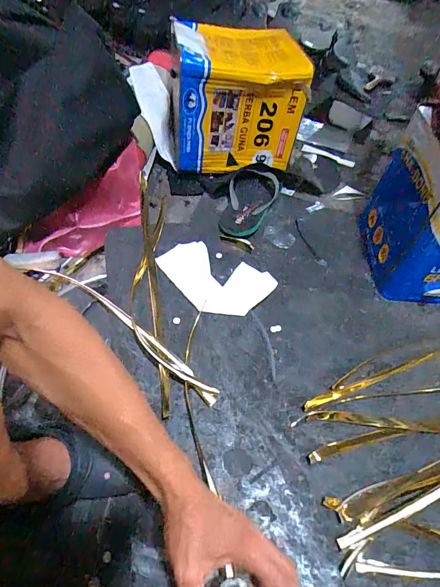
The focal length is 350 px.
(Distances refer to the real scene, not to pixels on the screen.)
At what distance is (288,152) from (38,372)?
2.231 ft

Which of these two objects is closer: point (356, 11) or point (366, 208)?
point (366, 208)

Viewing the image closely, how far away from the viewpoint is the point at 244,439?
1.638 ft

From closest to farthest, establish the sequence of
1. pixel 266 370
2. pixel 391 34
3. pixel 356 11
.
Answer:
pixel 266 370
pixel 391 34
pixel 356 11

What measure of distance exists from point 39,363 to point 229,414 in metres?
0.29

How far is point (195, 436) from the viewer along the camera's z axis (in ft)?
1.64

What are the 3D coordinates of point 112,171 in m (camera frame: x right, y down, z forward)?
(-0.216, -0.246, 0.695)

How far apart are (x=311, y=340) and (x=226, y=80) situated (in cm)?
52.5

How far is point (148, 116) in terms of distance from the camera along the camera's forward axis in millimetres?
820

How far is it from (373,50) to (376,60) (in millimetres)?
46

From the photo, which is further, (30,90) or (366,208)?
(366,208)

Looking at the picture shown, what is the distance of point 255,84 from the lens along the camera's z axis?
0.66m

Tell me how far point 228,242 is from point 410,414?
1.417 ft

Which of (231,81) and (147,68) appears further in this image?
(147,68)

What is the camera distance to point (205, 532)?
1.060 ft

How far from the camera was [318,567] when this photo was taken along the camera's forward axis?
1.360 feet

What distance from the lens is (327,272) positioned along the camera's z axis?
2.258 ft

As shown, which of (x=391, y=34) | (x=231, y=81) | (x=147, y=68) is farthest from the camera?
(x=391, y=34)

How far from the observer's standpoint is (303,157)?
3.044ft

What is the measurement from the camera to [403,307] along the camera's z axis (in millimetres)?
653

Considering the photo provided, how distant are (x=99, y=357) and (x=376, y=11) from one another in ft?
7.94

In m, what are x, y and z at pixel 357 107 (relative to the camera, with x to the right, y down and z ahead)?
(0.387, -0.523, 0.975)

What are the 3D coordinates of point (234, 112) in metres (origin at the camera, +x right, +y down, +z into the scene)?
(0.030, -0.369, 0.707)
